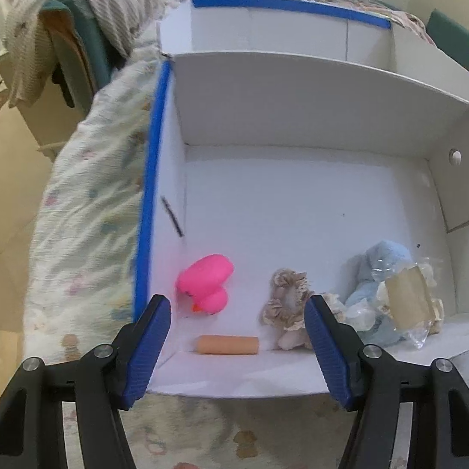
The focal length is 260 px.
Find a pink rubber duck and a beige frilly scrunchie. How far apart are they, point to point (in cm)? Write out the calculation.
Pink rubber duck: at (208, 283), depth ~ 20.7 cm
Beige frilly scrunchie: at (288, 302), depth ~ 22.4 cm
Difference across the image ~ 7.1 cm
Depth difference = 22.4 - 20.7 = 1.7 cm
Total distance = sqrt(difference across the image**2 + depth difference**2) = sqrt(7.1**2 + 1.7**2) = 7.3 cm
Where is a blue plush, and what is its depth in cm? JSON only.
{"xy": [382, 272], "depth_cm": 20.9}
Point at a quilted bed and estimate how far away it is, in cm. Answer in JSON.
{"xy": [86, 238], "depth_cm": 25.1}
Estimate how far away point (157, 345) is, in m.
0.09
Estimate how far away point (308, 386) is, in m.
0.11
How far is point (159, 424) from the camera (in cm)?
17.5
